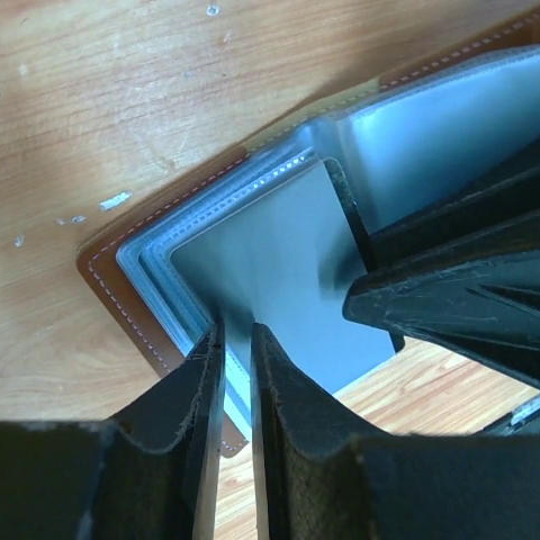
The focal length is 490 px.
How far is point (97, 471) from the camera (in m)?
0.03
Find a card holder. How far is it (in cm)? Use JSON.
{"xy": [144, 291], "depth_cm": 13.8}
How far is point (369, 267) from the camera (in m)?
0.16
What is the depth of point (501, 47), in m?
0.16
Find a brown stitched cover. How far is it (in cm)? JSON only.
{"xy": [147, 334], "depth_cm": 15.0}
